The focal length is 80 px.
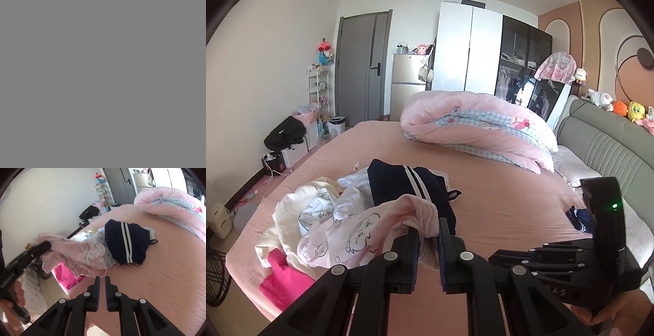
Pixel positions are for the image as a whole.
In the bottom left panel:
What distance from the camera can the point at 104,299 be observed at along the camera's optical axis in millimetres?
257

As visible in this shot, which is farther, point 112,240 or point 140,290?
point 112,240

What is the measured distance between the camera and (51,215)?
120.9 cm

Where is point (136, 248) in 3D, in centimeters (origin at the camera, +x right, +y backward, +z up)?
(13.0, -28.6, 3.7)

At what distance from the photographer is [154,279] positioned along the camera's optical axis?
24.1 centimetres

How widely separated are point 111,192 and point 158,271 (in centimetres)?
270.1

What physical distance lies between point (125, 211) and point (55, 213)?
1.398 m

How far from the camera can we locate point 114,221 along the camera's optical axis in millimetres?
359

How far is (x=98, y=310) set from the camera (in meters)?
0.235

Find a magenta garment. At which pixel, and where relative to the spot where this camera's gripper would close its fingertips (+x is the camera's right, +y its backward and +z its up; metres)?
(66, 276), offset (-0.164, -0.194, -0.049)

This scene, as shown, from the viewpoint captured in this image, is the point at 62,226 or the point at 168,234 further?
the point at 62,226

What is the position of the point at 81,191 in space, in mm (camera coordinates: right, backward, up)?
(-527, -1368, 1598)

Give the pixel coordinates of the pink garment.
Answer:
(79, 250)

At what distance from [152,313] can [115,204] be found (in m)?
2.223

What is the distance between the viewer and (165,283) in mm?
210

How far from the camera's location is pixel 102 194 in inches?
65.57

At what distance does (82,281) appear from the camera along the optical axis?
329 millimetres

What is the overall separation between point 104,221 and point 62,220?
1.230m

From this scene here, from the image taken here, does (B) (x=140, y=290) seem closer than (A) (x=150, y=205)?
Yes
